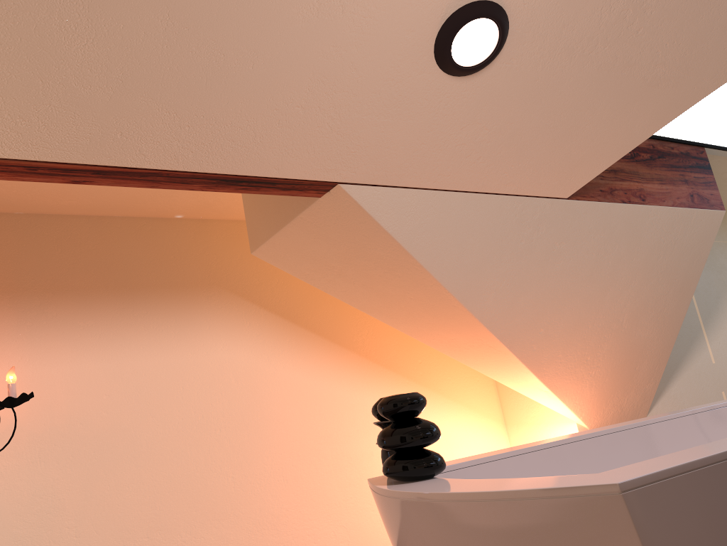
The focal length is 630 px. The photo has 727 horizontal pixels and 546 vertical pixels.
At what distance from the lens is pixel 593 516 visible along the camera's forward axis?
1.05 m

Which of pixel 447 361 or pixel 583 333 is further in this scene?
pixel 447 361

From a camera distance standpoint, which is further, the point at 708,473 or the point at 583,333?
the point at 583,333

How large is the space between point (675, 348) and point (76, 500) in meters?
3.51

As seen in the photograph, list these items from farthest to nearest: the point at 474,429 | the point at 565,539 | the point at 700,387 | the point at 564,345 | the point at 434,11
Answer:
the point at 700,387
the point at 474,429
the point at 564,345
the point at 434,11
the point at 565,539

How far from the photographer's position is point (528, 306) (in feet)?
9.00

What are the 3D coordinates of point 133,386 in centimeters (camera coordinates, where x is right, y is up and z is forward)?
(-103, -39, 282)

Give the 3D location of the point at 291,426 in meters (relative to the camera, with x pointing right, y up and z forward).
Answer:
(-0.36, -0.64, 3.15)

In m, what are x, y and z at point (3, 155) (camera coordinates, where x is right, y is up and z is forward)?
(-0.87, 0.35, 1.53)

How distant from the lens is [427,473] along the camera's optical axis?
1.45 metres

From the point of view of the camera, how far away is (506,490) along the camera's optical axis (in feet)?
3.69

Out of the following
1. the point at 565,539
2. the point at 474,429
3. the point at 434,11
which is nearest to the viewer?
the point at 565,539

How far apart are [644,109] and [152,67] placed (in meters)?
1.80

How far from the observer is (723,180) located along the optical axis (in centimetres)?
399

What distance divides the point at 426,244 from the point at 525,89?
624 mm

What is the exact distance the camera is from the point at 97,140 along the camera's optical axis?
160cm

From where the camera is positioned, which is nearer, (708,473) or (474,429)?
(708,473)

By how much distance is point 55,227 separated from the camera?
2841 mm

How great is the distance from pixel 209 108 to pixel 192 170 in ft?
0.64

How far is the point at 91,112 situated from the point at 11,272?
147 cm

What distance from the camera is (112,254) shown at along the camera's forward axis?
2.93 m

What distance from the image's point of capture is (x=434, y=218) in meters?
2.29

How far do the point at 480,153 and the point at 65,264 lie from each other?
1.88m
